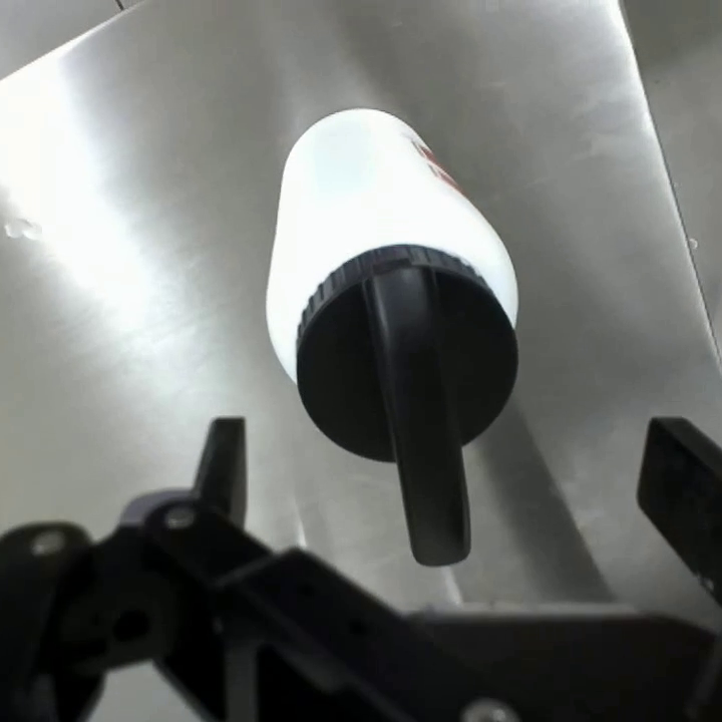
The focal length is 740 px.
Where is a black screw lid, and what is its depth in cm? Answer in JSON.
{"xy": [405, 334], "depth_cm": 19.0}
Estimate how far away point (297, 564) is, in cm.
9.6
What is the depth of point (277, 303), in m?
0.264
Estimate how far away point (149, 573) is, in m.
0.112
